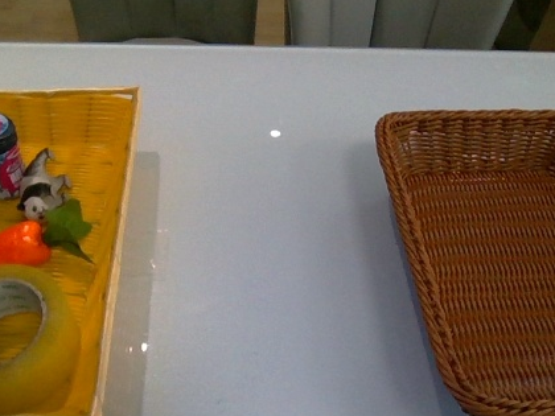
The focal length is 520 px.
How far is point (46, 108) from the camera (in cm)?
60.7
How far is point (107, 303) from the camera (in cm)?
40.5
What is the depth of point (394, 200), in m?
0.483
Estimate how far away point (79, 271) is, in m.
0.491
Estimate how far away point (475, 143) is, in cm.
58.2
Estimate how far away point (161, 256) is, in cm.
52.0
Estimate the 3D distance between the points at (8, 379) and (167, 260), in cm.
18.9
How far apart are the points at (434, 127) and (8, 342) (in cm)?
47.6
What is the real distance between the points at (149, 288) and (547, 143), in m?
0.474
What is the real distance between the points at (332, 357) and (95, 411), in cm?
21.1
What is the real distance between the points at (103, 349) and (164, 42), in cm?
138.0
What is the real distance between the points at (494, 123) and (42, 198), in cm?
48.9
